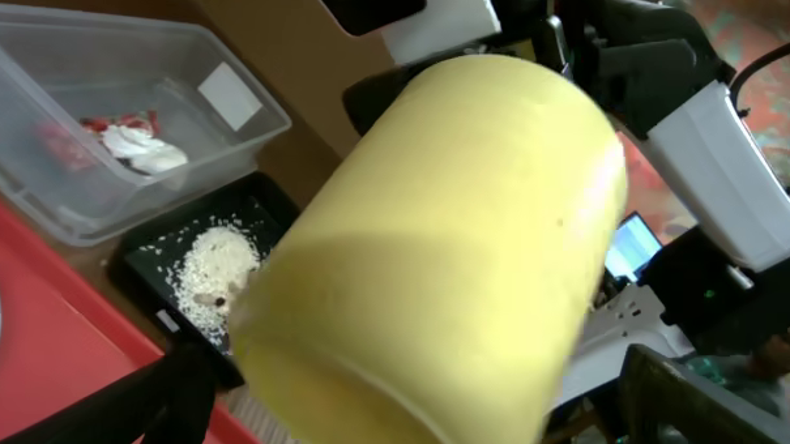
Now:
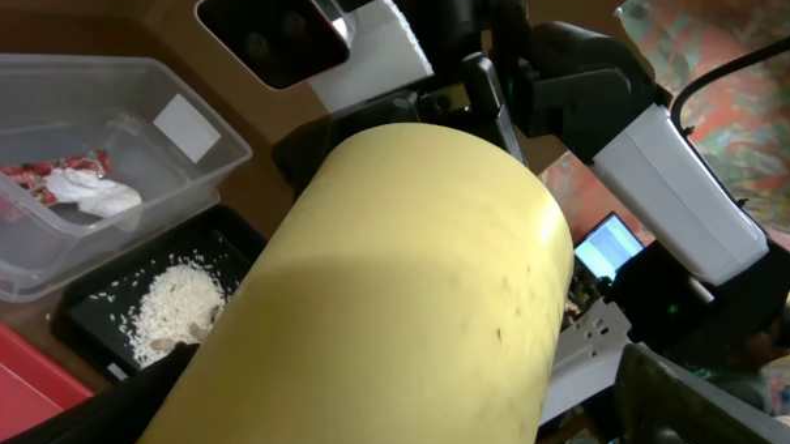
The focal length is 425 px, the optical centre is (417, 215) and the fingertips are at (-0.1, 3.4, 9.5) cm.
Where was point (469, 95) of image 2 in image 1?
[535, 51]
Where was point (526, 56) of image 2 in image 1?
[595, 23]
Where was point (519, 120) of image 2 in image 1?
[581, 83]
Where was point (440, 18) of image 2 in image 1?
out of view
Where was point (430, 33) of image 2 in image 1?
out of view
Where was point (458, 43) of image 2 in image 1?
[527, 9]
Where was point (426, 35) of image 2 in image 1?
out of view
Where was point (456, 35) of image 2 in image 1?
[526, 0]
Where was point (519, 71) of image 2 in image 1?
[585, 38]
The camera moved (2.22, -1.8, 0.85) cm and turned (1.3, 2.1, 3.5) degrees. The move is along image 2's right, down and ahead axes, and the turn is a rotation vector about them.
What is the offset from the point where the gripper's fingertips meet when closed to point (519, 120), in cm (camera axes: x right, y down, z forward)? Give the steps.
Match in image 1: (581, 83)
Lens distortion: small
Corrected for the turn = (581, 83) rotated by (-1.3, -2.1, -3.5) degrees = (554, 86)
Shift in x = 554 - 519 = 35 px
Pixels from centre = 554 - 417 = 137 px
Depth = (focal length * move right - pixels from centre * move ahead) / shift = (425 * 2.22 - 137 * 0.85) / 35 = (943.5 - 116.45) / 35 = 827.05 / 35 = 23.6 cm
Right of the camera = (x - centre x) * depth / focal length = (519 - 417) * 23.6 / 425 = 5.7 cm
Down from the camera = (y - centre y) * depth / focal length = (120 - 215) * 23.6 / 425 = -5.3 cm
From the fingertips = (right, down, depth) - fingertips = (5.7, -5.3, 23.6) - (-0.1, 3.4, 9.5) = (5.8, -8.7, 14.1) cm
Is that point where the fingertips would close? no
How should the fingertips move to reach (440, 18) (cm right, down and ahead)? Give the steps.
Match in image 1: out of view, so can't triangulate
Depth by eye ≈ 20.9 cm
Right of the camera = (x - centre x) * depth / focal length = (440 - 417) * 20.9 / 425 = 1.1 cm
Down from the camera = (y - centre y) * depth / focal length = (18 - 215) * 20.9 / 425 = -9.7 cm
From the fingertips = (right, down, depth) - fingertips = (1.1, -9.7, 20.9) - (-0.1, 3.4, 9.5) = (1.2, -13.1, 11.4) cm
Is that point where the fingertips would close? no
